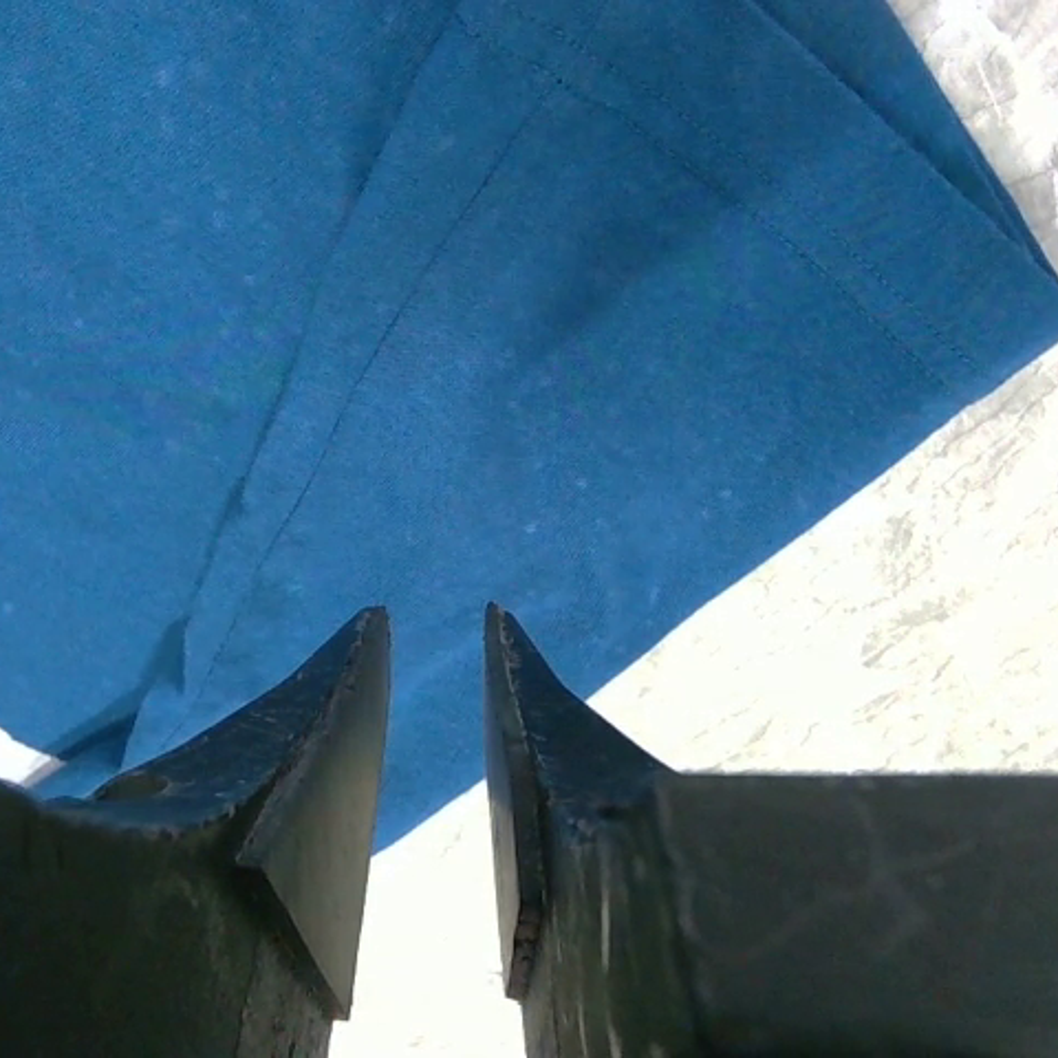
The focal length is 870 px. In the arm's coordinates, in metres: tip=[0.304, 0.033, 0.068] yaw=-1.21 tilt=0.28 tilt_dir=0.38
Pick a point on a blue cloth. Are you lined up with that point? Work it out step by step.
Blue cloth: pixel (186, 331)
Spot straight below the gripper: (445, 466)
Gap right in the image ≈ -0.053 m
Gap up in the image ≈ 0.032 m
Image right, in the arm's axes = (cos(yaw), sin(yaw)) = (cos(-1.21), sin(-1.21)) = (0.353, -0.936)
Image up, in the arm's axes = (-sin(yaw), cos(yaw)) = (0.936, 0.353)
Move = gap right × image right + gap up × image up = -0.053 × (0.353, -0.936) + 0.032 × (0.936, 0.353) = (0.011, 0.061) m
New position = tip + move = (0.304, 0.033) + (0.011, 0.061) = (0.315, 0.094) m
Distance to move = √(0.011² + 0.061²) = 0.062 m
Lined up (within 0.02 m)? 0.062 ≥ 0.02, so no
